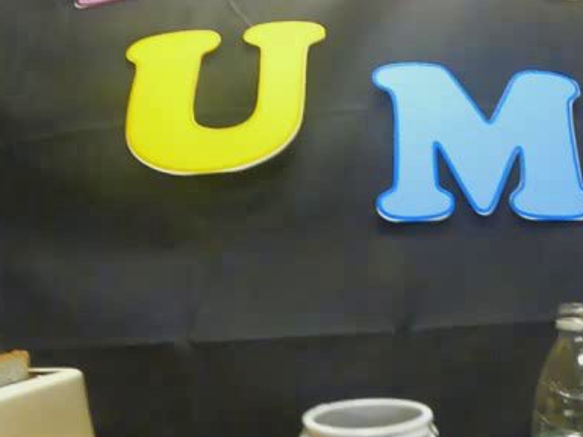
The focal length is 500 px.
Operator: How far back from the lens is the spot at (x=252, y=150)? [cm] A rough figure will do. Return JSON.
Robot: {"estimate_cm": 75}
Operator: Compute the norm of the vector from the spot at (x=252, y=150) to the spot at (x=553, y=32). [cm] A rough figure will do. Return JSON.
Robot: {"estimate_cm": 58}
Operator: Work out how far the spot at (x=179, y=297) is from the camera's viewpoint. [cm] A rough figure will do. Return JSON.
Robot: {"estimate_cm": 69}
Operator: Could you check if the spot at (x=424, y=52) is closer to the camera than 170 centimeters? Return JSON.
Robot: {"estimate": true}
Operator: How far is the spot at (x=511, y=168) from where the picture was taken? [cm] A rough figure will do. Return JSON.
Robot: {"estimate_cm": 70}
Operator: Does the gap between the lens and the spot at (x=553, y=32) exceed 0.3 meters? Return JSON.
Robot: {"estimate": true}
